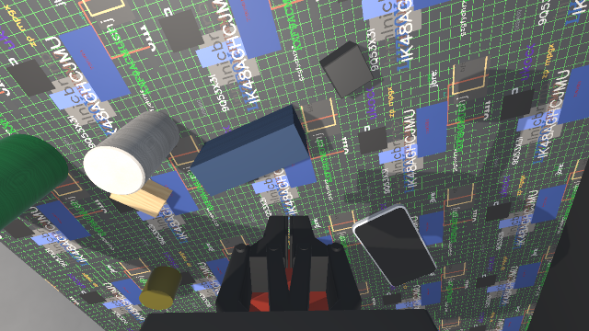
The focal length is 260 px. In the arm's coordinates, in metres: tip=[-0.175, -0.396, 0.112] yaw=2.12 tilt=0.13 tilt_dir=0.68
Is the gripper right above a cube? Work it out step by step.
Cube: pixel (347, 69)
Spot straight below the gripper: (286, 154)
Gap right in the image: about 0.052 m
Gap up in the image: about 0.070 m
Image right, in the arm's axes = (cos(yaw), sin(yaw)) = (cos(2.12), sin(2.12)) = (-0.522, 0.853)
Image up, in the arm's axes = (-sin(yaw), cos(yaw)) = (-0.853, -0.522)
Move = gap right * image right + gap up * image up = 0.052 * (-0.522, 0.853) + 0.070 * (-0.853, -0.522) = (-0.087, 0.008) m
Target = tip + move = (-0.175, -0.396) + (-0.087, 0.008) = (-0.262, -0.388) m
Distance to move = sqrt((-0.087)^2 + 0.008^2) = 0.087 m
Lined up (within 0.02 m)? 0.087 >= 0.02, so no
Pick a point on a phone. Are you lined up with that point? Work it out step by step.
Phone: pixel (395, 245)
Spot straight below the gripper: (286, 154)
Gap right in the image: about 0.153 m
Gap up in the image: about -0.171 m
Image right, in the arm's axes = (cos(yaw), sin(yaw)) = (cos(2.12), sin(2.12)) = (-0.522, 0.853)
Image up, in the arm's axes = (-sin(yaw), cos(yaw)) = (-0.853, -0.522)
Move = gap right * image right + gap up * image up = 0.153 * (-0.522, 0.853) + (-0.171) * (-0.853, -0.522) = (0.066, 0.220) m
Target = tip + move = (-0.175, -0.396) + (0.066, 0.220) = (-0.109, -0.176) m
Distance to move = sqrt(0.066^2 + 0.220^2) = 0.230 m
Lined up (within 0.02 m)? 0.230 >= 0.02, so no
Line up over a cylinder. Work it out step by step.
Cylinder: pixel (132, 154)
Spot straight below the gripper: (286, 154)
Gap right in the image: about -0.120 m
Gap up in the image: about 0.015 m
Image right, in the arm's axes = (cos(yaw), sin(yaw)) = (cos(2.12), sin(2.12)) = (-0.522, 0.853)
Image up, in the arm's axes = (-sin(yaw), cos(yaw)) = (-0.853, -0.522)
Move = gap right * image right + gap up * image up = -0.120 * (-0.522, 0.853) + 0.015 * (-0.853, -0.522) = (0.050, -0.110) m
Target = tip + move = (-0.175, -0.396) + (0.050, -0.110) = (-0.125, -0.506) m
Distance to move = sqrt(0.050^2 + (-0.110)^2) = 0.121 m
Lined up already (within 0.02 m)? 0.121 >= 0.02, so no
